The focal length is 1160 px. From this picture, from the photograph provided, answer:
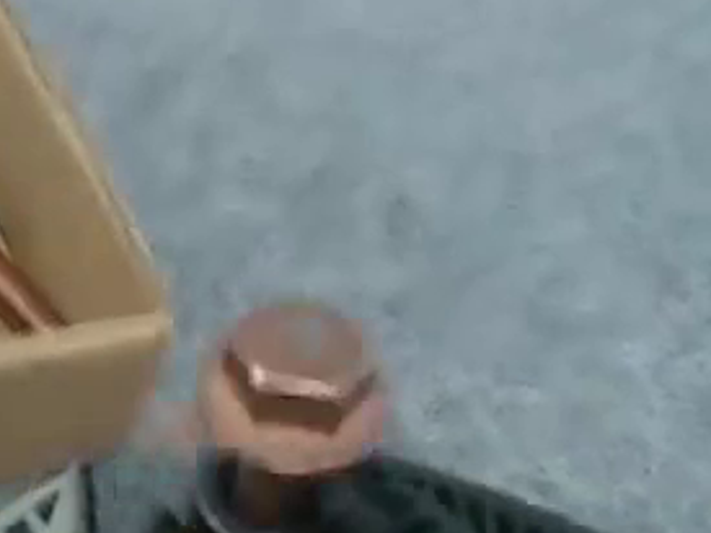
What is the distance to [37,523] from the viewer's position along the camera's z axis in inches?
4.67

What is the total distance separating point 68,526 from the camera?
0.393ft

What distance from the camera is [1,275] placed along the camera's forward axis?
0.248 meters

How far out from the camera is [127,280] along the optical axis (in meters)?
0.235

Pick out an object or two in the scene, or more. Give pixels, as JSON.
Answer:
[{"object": "bolt", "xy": [290, 389]}]
